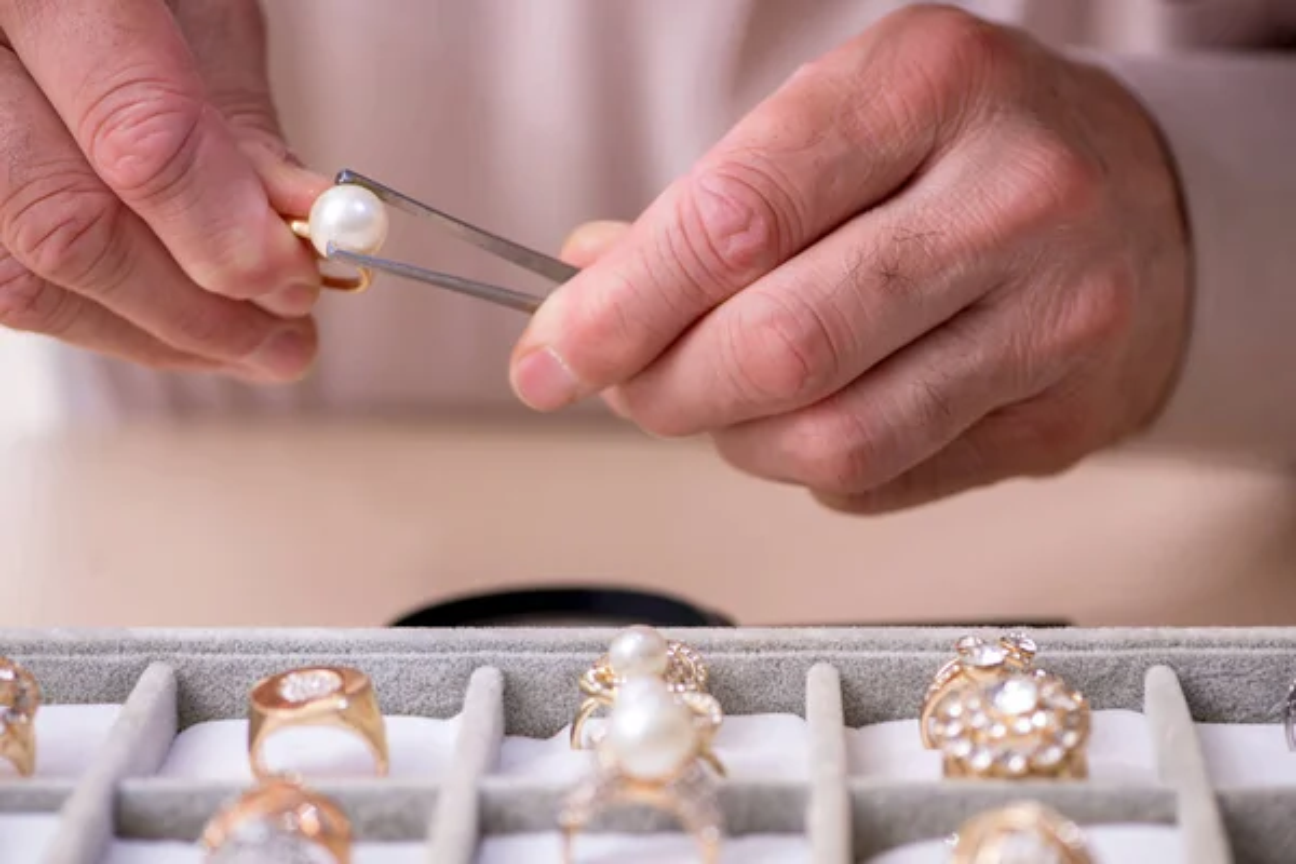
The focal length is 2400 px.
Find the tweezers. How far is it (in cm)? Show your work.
Pixel: (463, 234)
Edges: (335, 184), (560, 284)
Apparent size = √((560 - 335)² + (284 - 184)²) = 246 px
True size ≈ 4.5 cm
Depth = focal length · true size / apparent size = 2400 · 4.5 / 246 = 43.9 cm
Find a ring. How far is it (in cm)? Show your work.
Pixel: (1011, 729)
Edges: (927, 729), (1087, 729)
Apparent size = 1087 - 927 = 160 px
True size ≈ 2.3 cm
Depth = focal length · true size / apparent size = 2400 · 2.3 / 160 = 34.5 cm
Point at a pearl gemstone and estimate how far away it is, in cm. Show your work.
Pixel: (649, 731)
Edges: (638, 679), (662, 778)
Apparent size = √((662 - 638)² + (778 - 679)²) = 102 px
True size ≈ 1.4 cm
Depth = focal length · true size / apparent size = 2400 · 1.4 / 102 = 32.9 cm
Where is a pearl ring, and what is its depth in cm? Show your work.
Pixel: (638, 664)
Edges: (577, 711), (692, 649)
Apparent size = √((692 - 577)² + (711 - 649)²) = 131 px
True size ≈ 2.0 cm
Depth = focal length · true size / apparent size = 2400 · 2.0 / 131 = 36.6 cm
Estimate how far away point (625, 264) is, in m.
0.428
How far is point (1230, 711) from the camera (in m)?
0.372
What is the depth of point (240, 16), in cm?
50.3
